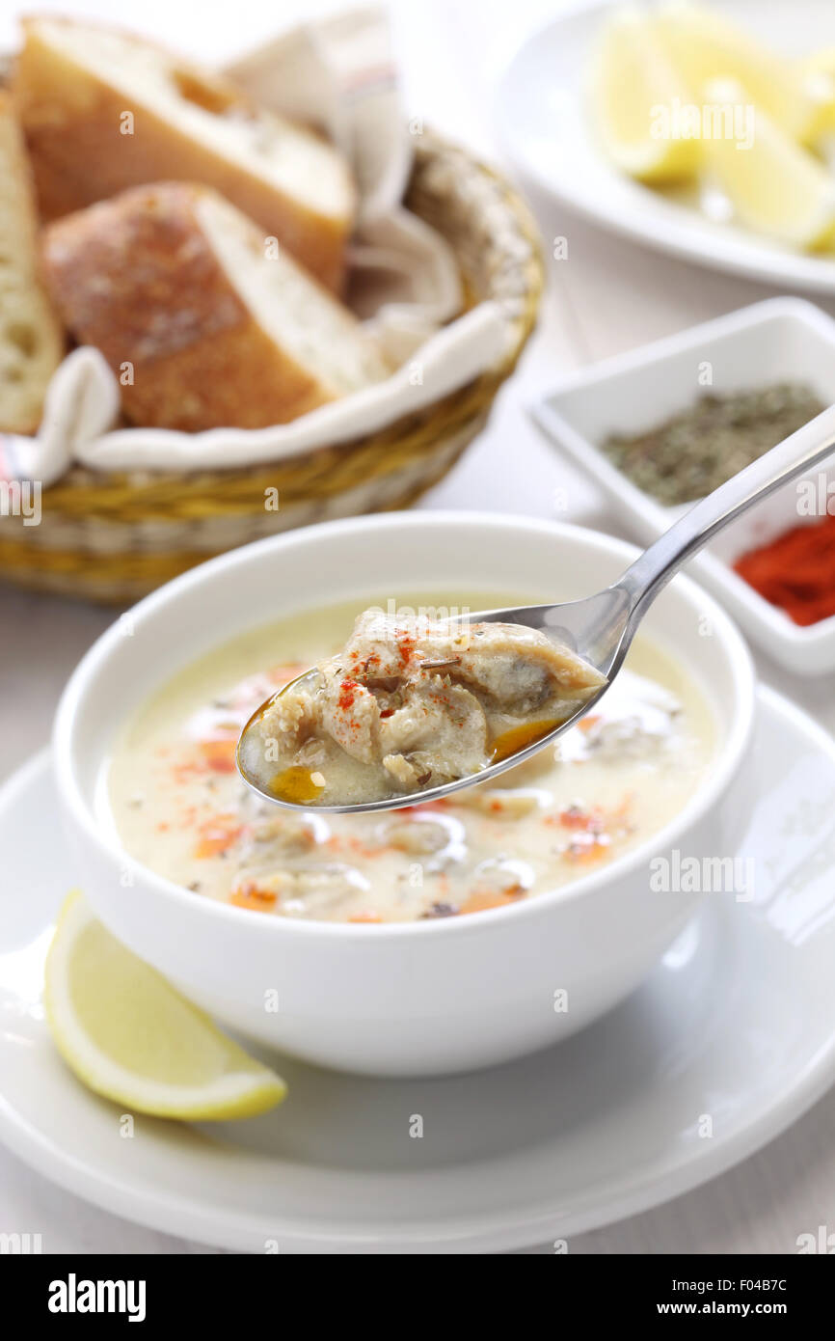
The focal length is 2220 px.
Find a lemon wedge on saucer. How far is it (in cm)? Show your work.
Pixel: (144, 1030)
Opposite edges: (50, 952), (251, 1116)
Size in pixels = √((251 - 50)² + (1116 - 952)²) = 259 px
Physical size ≈ 4.5 cm
Depth = focal length × physical size / size in pixels = 2220 × 4.5 / 259 = 38.6 cm
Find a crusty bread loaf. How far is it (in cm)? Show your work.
Pixel: (202, 312)
Opposite edges: (44, 231), (356, 389)
Size in pixels = √((356 - 44)² + (389 - 231)²) = 350 px
Physical size ≈ 7.9 cm
Depth = focal length × physical size / size in pixels = 2220 × 7.9 / 350 = 50.1 cm
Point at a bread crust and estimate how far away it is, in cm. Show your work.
Pixel: (153, 150)
Opposite edges: (13, 86), (346, 239)
Size in pixels = √((346 - 13)² + (239 - 86)²) = 366 px
Physical size ≈ 9.1 cm
Depth = focal length × physical size / size in pixels = 2220 × 9.1 / 366 = 55.2 cm
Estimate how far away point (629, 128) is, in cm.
63.9
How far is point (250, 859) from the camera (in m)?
0.392
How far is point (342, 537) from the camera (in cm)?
43.3
